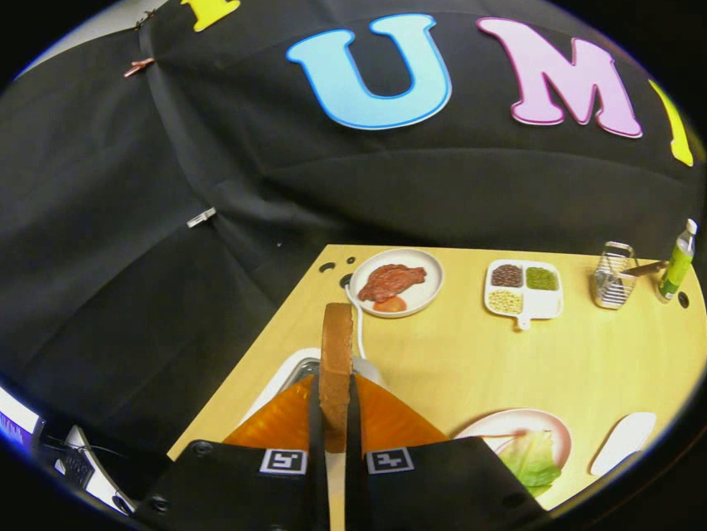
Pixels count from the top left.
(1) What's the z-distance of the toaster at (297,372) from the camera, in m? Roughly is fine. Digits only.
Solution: 0.29
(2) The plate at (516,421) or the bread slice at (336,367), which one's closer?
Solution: bread slice
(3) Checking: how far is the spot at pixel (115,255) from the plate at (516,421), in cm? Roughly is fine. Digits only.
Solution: 98
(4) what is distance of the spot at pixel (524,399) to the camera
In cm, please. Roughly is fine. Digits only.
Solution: 31
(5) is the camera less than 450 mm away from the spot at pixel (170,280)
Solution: Nope.
